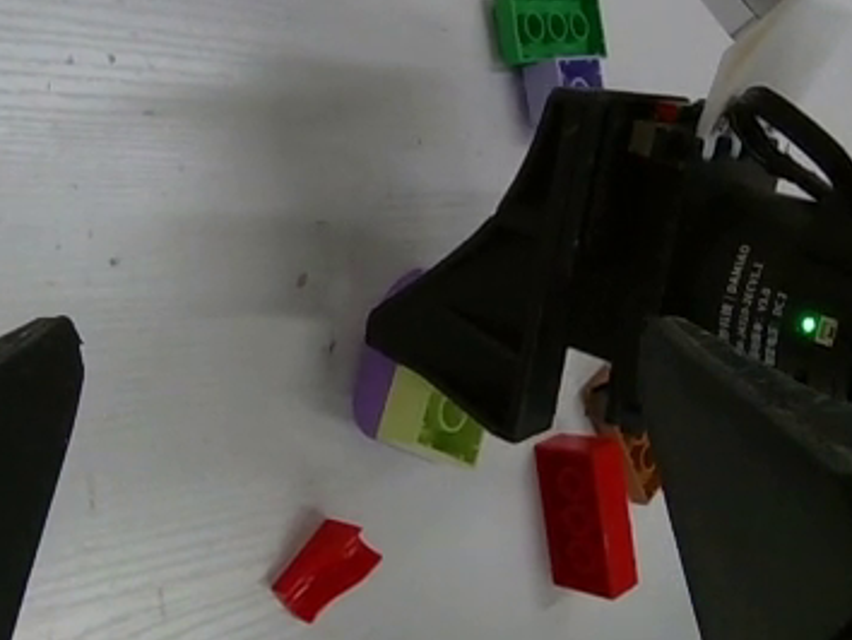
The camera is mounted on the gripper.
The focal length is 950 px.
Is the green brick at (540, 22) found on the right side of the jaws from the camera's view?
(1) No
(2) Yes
(2)
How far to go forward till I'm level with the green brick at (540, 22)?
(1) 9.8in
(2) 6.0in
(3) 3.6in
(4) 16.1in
(1)
